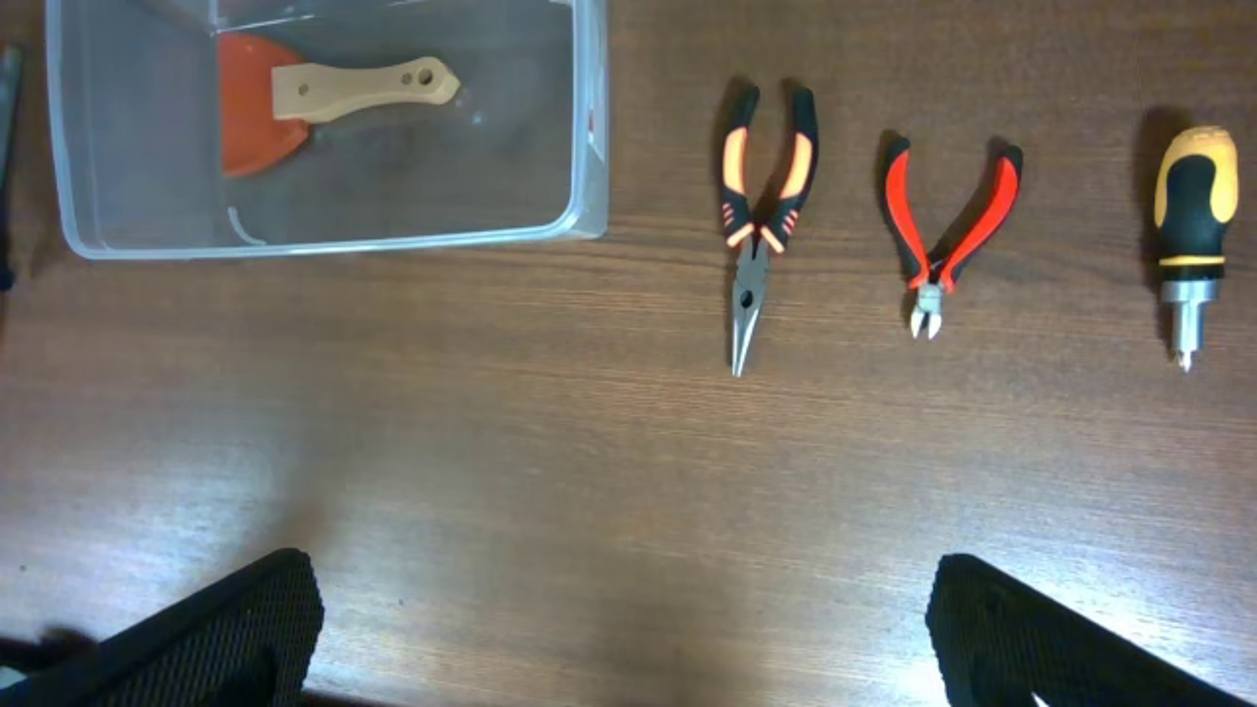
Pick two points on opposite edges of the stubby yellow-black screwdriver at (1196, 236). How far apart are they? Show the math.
Real span ≈ 11.3 cm
Edges: (1196, 126), (1196, 352)
Span in pixels = 352 − 126 = 226 px
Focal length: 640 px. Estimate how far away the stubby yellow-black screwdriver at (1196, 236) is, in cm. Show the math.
Depth = focal length × real span ÷ span in pixels = 640 × 11.3 ÷ 226 = 32.0 cm
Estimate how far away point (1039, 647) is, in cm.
7.1
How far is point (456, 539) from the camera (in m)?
0.432
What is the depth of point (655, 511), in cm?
40.1
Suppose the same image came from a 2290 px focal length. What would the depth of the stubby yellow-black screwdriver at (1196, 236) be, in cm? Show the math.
Depth = focal length × real span ÷ span in pixels = 2290 × 11.3 ÷ 226 = 114.5 cm
